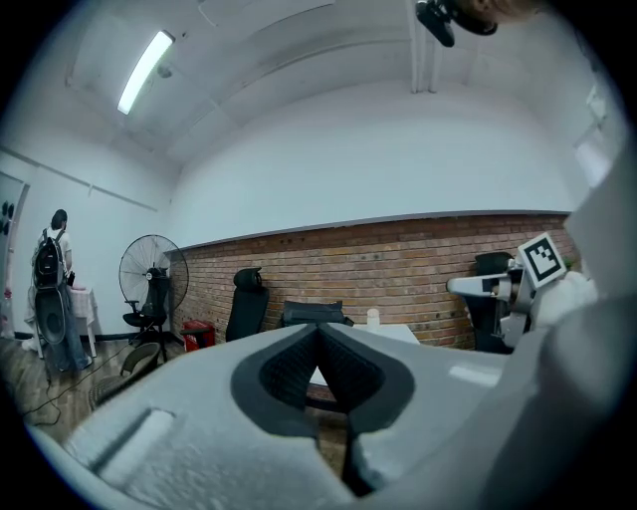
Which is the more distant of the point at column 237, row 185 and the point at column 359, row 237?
the point at column 237, row 185
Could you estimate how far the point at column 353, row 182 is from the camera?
94.5 cm
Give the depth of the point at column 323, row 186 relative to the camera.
101.5 cm
